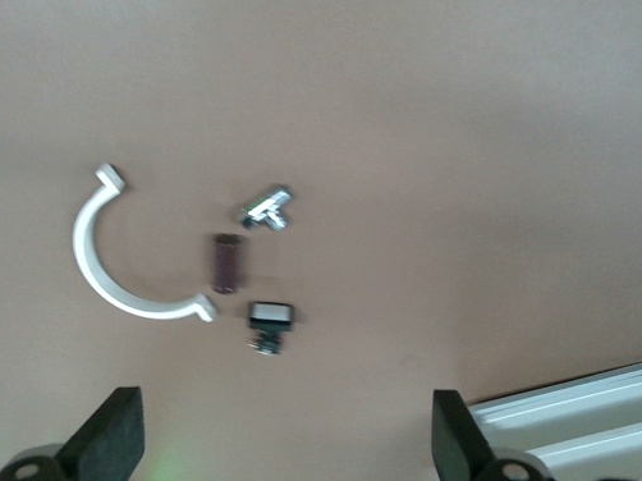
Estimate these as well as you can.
Which one is closer up, the point at <459, 108> or the point at <299, 302>? point at <459, 108>
Checking: how far is the point at <42, 444> from my camera right now, in mm? Just the number. 645
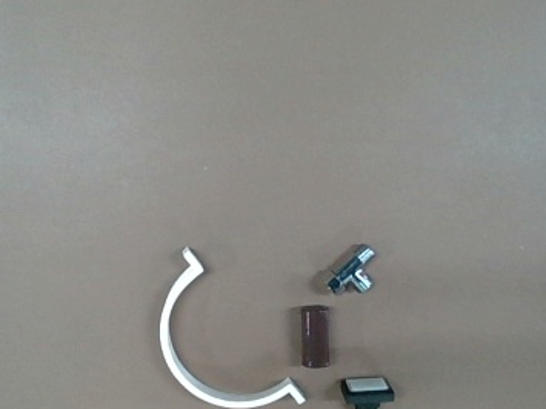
Checking: how far is the point at <96, 289> from my camera right now, in mm? Just the number. 601
